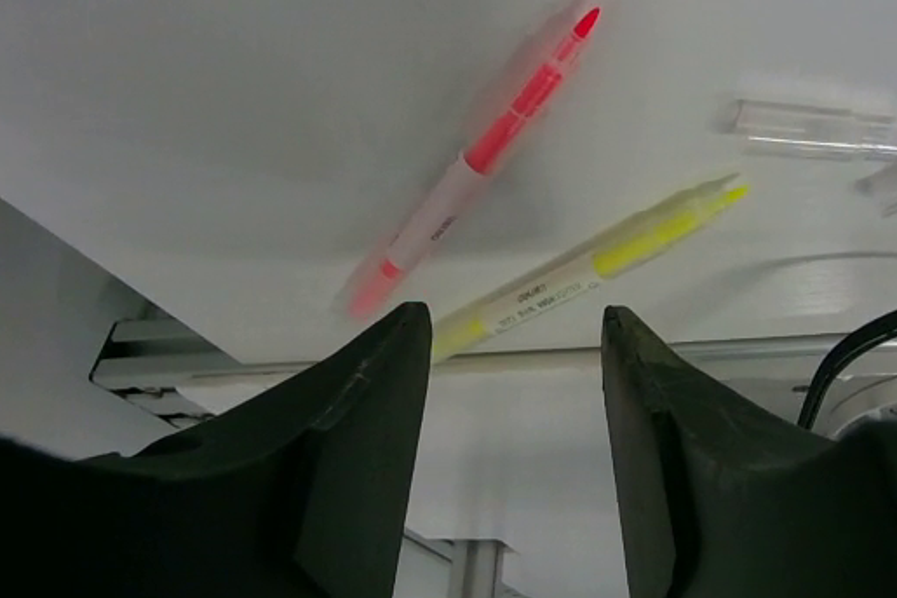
To get the pen @ column 645, row 234 sliding away from the orange highlighter @ column 478, row 163, which side of it do I hit, left or right, camera view?
Left
If a wiper moved rightward across the whole photo, which would it pass later, the orange highlighter @ column 478, row 163 or the pen @ column 645, row 234?
The pen
